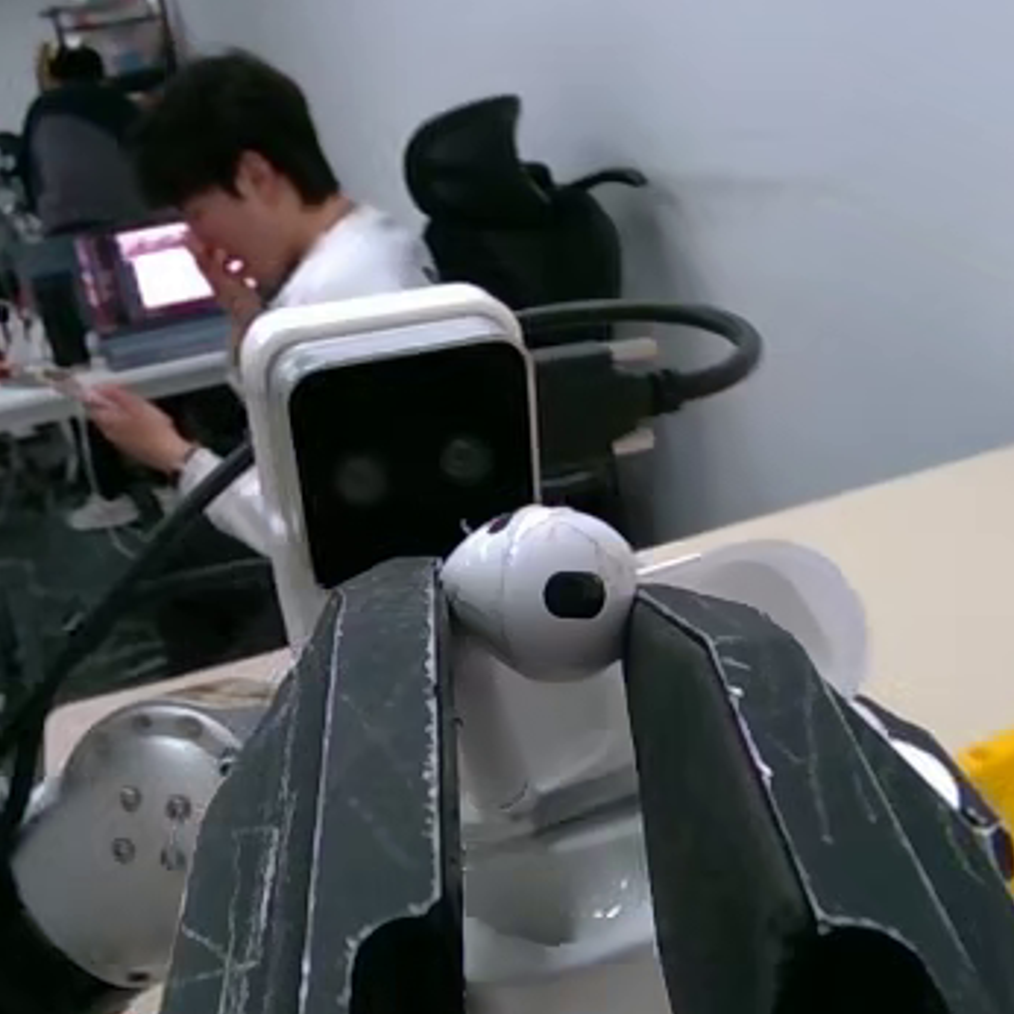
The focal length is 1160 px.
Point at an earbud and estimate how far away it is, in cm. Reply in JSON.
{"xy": [540, 584], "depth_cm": 9.4}
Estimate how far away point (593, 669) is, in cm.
9.6
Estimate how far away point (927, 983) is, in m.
0.06
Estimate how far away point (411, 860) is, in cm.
6.1
